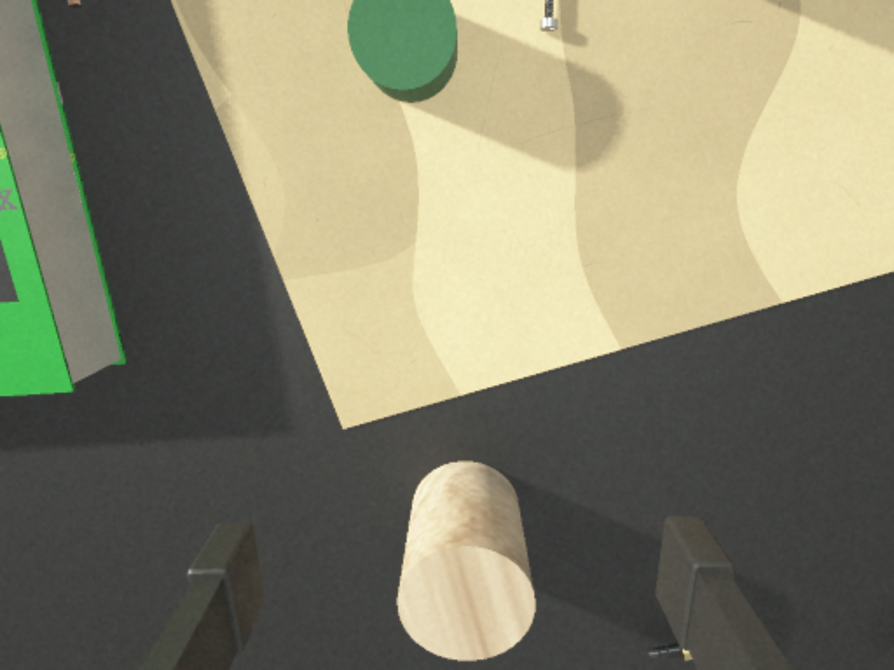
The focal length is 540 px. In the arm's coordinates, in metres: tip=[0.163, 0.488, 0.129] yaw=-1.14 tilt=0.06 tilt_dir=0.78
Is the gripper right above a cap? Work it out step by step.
Cap: at (404, 46)
Going straight down, the gripper lands at: (460, 389)
Gap right in the image ≈ -0.015 m
Gap up in the image ≈ 0.115 m
Image right, in the arm's axes = (cos(yaw), sin(yaw)) = (cos(-1.14), sin(-1.14)) = (0.418, -0.909)
Image up, in the arm's axes = (-sin(yaw), cos(yaw)) = (0.909, 0.418)
Move = gap right × image right + gap up × image up = -0.015 × (0.418, -0.909) + 0.115 × (0.909, 0.418) = (0.098, 0.062) m
Target = tip + move = (0.163, 0.488) + (0.098, 0.062) = (0.261, 0.550) m
Distance to move = √(0.098² + 0.062²) = 0.116 m
Lined up (within 0.02 m)? 0.116 ≥ 0.02, so no
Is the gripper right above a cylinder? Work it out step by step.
Cylinder: at (465, 564)
Going straight down, the gripper lands at: (460, 389)
Gap right in the image ≈ 0.000 m
Gap up in the image ≈ -0.038 m
Image right, in the arm's axes = (cos(yaw), sin(yaw)) = (cos(-1.14), sin(-1.14)) = (0.418, -0.909)
Image up, in the arm's axes = (-sin(yaw), cos(yaw)) = (0.909, 0.418)
Move = gap right × image right + gap up × image up = 0.000 × (0.418, -0.909) + (-0.038) × (0.909, 0.418) = (-0.035, -0.016) m
Target = tip + move = (0.163, 0.488) + (-0.035, -0.016) = (0.128, 0.472) m
Distance to move = √((-0.035)² + (-0.016)²) = 0.038 m
Lined up (within 0.02 m)? 0.038 ≥ 0.02, so no
